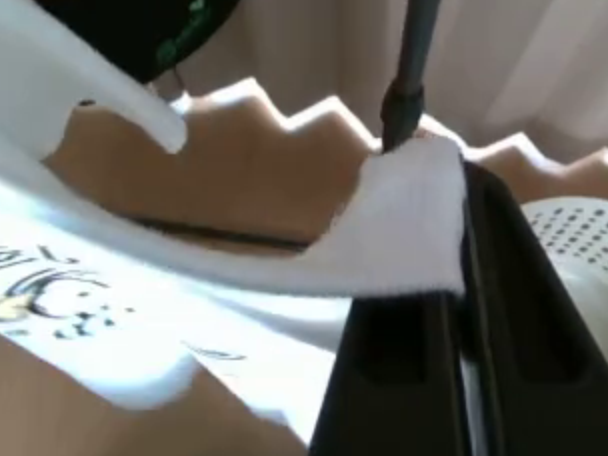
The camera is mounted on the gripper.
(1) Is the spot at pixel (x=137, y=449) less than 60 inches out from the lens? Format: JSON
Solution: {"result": true}
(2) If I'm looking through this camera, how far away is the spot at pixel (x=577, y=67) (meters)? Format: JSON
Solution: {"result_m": 1.02}
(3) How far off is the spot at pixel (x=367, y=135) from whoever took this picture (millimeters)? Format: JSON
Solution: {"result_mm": 1408}
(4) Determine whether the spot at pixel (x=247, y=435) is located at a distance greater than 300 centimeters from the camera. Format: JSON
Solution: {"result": false}
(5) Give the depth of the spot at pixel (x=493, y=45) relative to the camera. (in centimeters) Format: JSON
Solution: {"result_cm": 101}
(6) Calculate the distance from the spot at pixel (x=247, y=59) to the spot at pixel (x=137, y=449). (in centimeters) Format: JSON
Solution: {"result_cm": 74}
